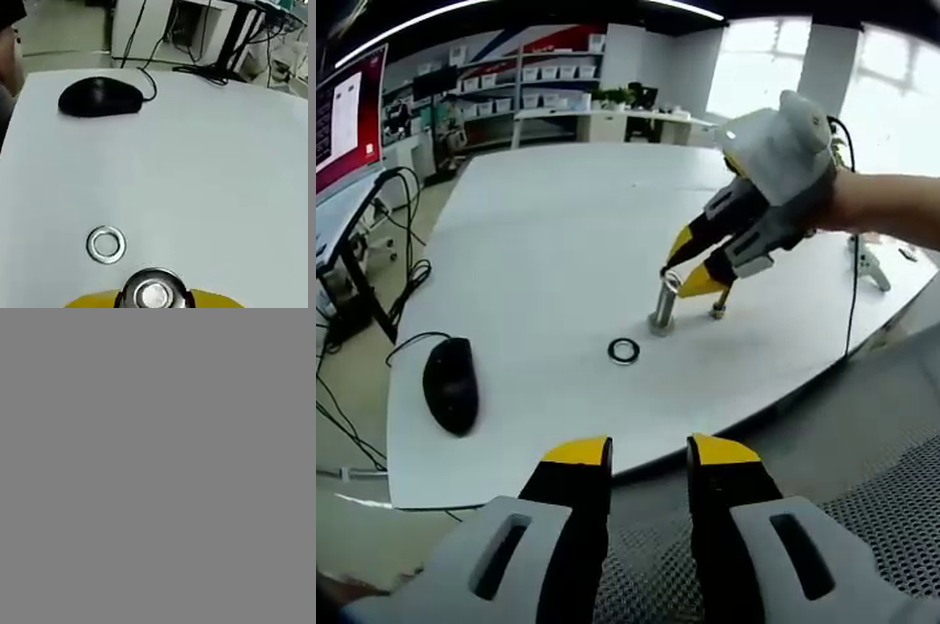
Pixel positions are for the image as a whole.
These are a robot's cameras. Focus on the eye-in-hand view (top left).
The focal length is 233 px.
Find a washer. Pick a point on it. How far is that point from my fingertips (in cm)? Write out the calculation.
Where the fingertips would meet: at (163, 284), depth ≈ 12.8 cm
Washer: at (106, 244), depth ≈ 20.7 cm
Forward = object depth - fingertip depth = 20.7 - 12.8 = 7.9 cm
Right of the fingertips ≈ -4.6 cm
Down from the fingertips ≈ -0.5 cm
Straight-line distance = √(forward² + right² + down²) = √(7.9² + (-4.6)² + (-0.5)²) = 9.2 cm
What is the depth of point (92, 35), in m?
2.01
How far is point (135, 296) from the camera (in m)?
0.13
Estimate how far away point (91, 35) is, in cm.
201.0
